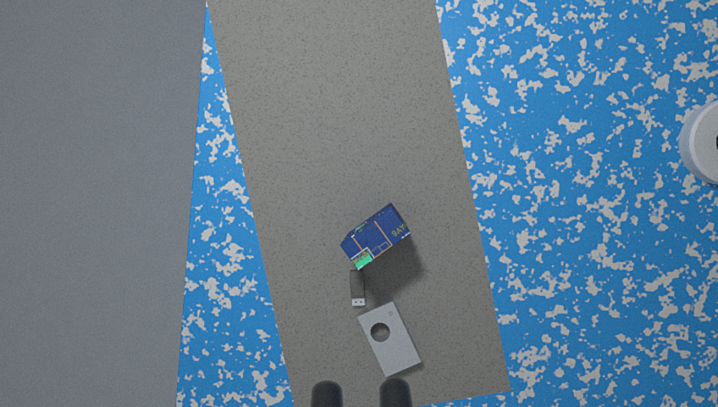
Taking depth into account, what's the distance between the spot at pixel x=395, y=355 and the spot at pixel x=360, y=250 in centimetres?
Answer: Approx. 15.2 centimeters.
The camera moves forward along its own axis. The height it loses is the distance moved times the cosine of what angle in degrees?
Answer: Approx. 5 degrees.
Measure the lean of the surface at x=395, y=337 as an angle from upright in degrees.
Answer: Approx. 90 degrees.
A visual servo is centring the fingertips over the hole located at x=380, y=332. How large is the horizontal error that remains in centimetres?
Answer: Approx. 12.1 centimeters.
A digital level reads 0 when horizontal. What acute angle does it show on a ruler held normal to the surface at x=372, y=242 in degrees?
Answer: Approx. 90 degrees.
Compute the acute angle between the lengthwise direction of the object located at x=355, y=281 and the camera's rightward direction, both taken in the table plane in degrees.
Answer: Approx. 86 degrees.
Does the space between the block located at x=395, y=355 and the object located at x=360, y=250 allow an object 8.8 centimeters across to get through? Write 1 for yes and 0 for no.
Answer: 0
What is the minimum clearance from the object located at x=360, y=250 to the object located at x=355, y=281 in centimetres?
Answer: Approx. 1.7 centimeters.
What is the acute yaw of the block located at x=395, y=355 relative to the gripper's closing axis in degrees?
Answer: Approx. 67 degrees.
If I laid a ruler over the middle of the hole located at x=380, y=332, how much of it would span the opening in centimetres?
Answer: Approx. 2.2 centimeters.
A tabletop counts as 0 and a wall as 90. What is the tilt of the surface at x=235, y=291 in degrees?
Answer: Approx. 0 degrees.
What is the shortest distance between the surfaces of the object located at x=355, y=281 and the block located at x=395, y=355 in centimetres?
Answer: Approx. 0.5 centimeters.
